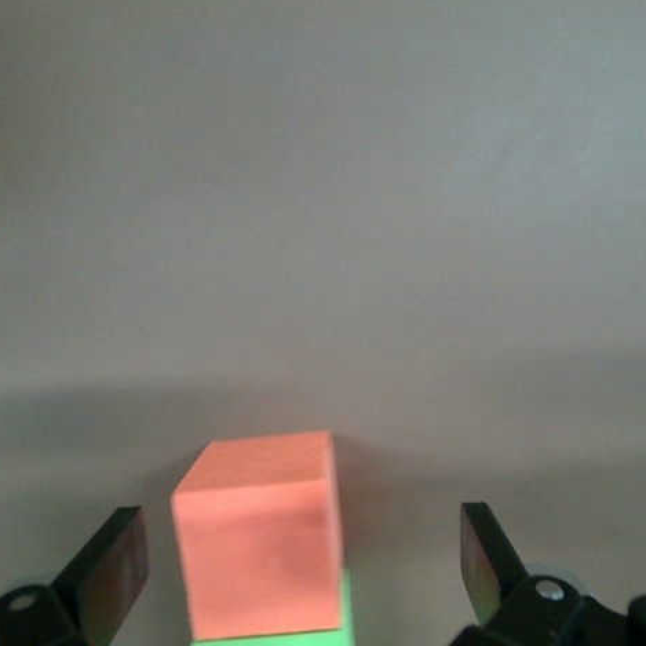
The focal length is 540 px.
Q: What move in the plane perpendicular to the gripper's axis makes the tool tip face the orange block @ (258, 550) head-on?
A: Just 1.9 centimetres to the left and 3.0 centimetres down.
Q: how far ahead along the gripper direction is the orange block @ (258, 550)
A: Estimated 3.0 centimetres.
